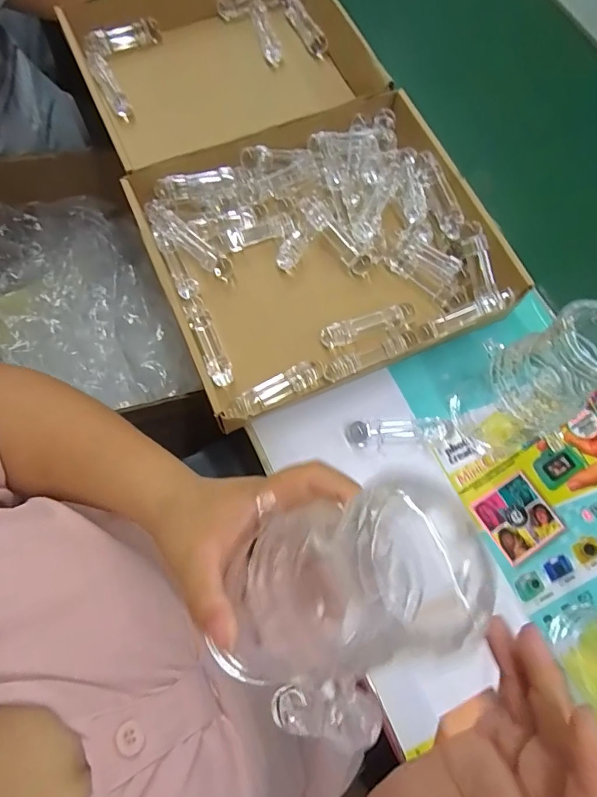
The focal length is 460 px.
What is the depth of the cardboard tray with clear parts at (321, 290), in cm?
46.9
